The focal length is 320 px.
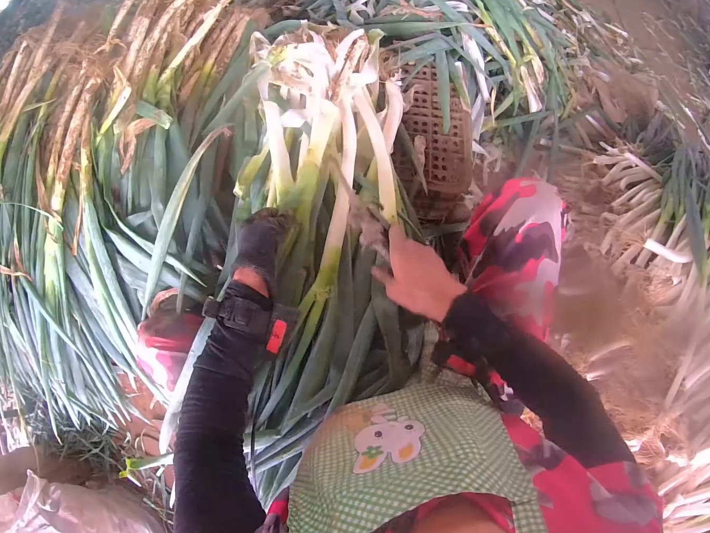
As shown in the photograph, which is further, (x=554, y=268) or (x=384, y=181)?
(x=384, y=181)

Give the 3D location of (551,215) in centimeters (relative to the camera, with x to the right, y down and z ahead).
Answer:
(26.2, -6.5, 36.6)

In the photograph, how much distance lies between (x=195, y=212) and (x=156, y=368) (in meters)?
0.28

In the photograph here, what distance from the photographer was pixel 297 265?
467mm

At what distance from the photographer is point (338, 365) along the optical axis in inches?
16.65

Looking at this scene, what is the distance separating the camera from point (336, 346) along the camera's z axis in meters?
0.43

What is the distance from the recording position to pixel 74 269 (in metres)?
0.48

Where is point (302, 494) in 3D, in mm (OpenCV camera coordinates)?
(-46, 213, 242)

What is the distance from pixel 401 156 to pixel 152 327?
565 millimetres

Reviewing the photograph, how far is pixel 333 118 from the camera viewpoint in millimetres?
505

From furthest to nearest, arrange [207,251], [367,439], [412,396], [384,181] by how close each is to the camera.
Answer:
[207,251] > [384,181] > [412,396] > [367,439]

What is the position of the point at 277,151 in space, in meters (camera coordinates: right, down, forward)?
(-0.131, -0.199, 0.519)

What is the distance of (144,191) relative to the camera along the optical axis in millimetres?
471

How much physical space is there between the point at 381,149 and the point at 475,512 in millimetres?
519

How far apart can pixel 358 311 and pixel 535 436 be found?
0.982 ft

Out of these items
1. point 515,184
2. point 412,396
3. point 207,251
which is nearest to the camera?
point 412,396

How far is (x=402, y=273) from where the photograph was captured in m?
0.38

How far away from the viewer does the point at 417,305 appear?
1.181 feet

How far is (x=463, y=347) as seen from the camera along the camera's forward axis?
0.38 m

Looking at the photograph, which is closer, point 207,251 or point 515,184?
point 515,184

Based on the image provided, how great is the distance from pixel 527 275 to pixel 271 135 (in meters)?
0.47

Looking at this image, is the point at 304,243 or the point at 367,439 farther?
the point at 304,243

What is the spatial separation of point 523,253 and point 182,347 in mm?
526
